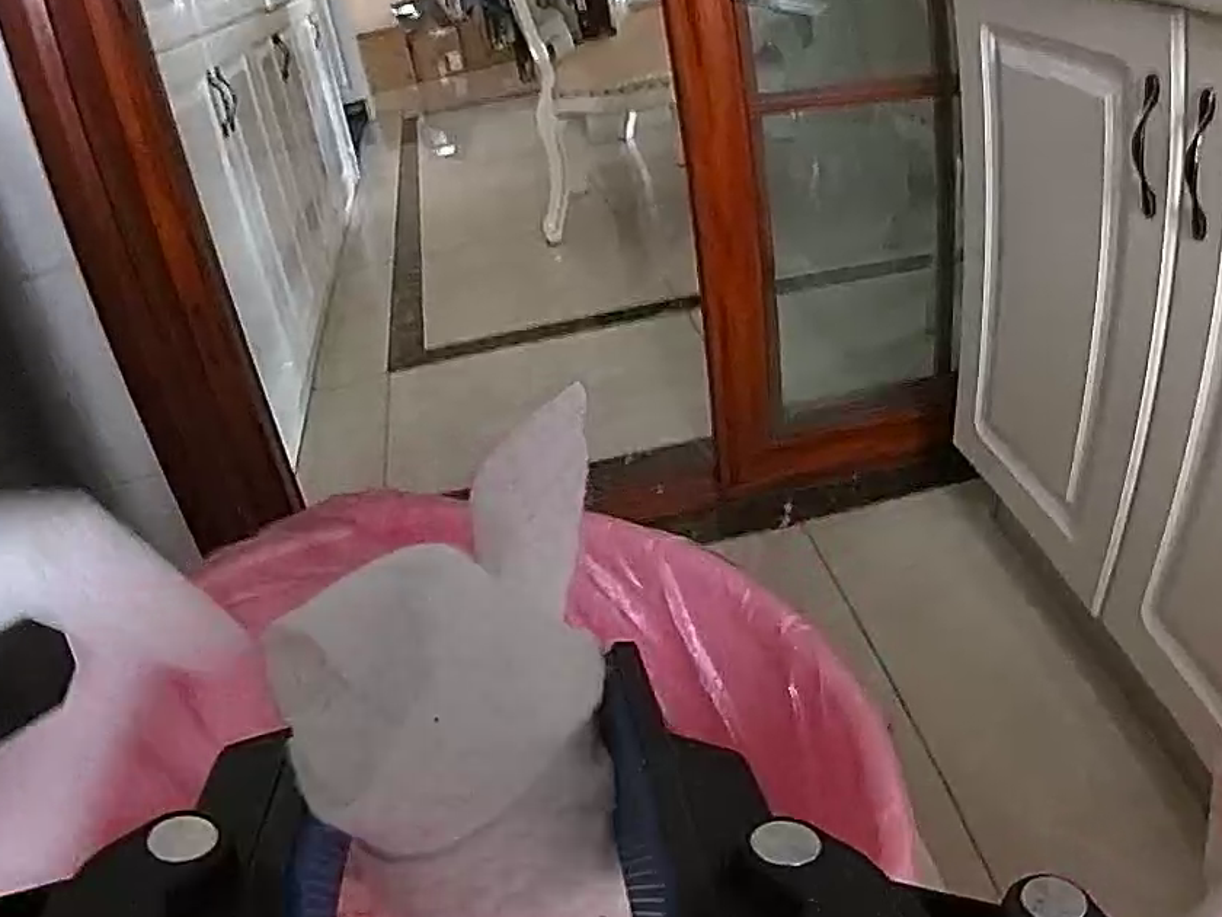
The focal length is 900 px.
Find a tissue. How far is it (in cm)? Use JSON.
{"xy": [432, 684], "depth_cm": 10.5}
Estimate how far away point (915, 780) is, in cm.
83.4
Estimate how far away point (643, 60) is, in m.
2.313
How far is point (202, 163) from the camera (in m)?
1.326
